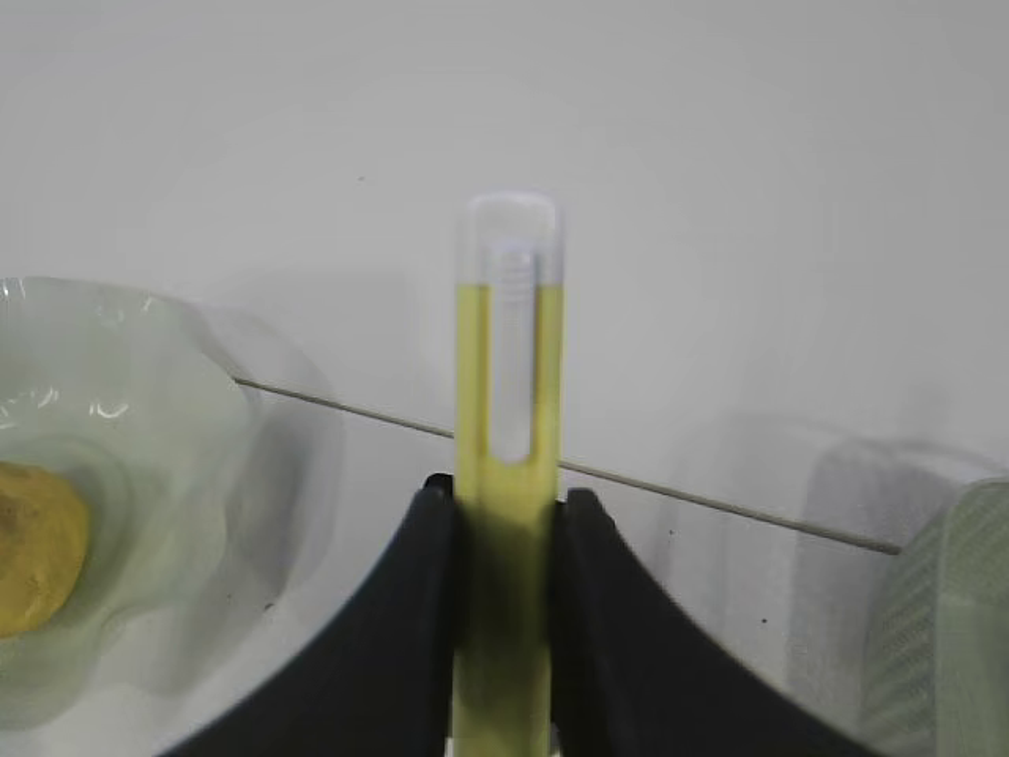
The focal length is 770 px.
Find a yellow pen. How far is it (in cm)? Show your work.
Location: (510, 306)
Endpoints: (455, 474), (556, 475)
Span in the image = √((556 - 455)² + (475 - 474)²) = 101 px
Actual span ≈ 1.5 cm
Distance = focal length · actual span / span in the image = 770 · 1.5 / 101 = 11.4 cm
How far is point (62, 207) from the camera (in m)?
0.495
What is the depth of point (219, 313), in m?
0.458
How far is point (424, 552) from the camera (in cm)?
9.4
